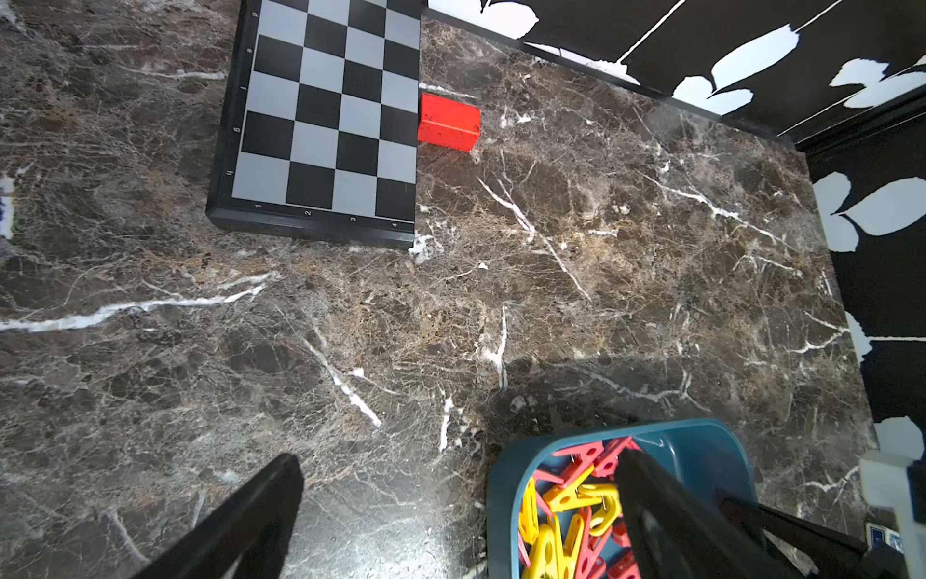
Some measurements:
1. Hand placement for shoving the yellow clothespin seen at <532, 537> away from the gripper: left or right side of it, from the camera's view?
left
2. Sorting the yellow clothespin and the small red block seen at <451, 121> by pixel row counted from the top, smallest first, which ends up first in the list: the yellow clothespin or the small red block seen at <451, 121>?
the small red block
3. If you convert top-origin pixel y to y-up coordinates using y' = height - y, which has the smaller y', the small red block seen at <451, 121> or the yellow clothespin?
the yellow clothespin
